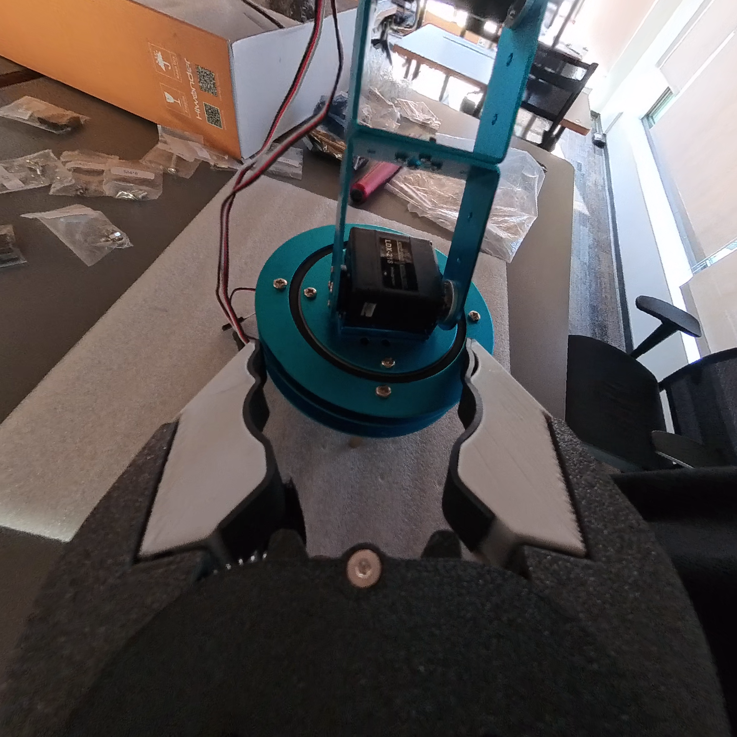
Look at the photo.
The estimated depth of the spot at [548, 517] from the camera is 6.3 cm.
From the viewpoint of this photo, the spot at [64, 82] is 30.9 cm away.
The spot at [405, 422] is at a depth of 12.8 cm.
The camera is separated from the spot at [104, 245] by 22.3 cm.
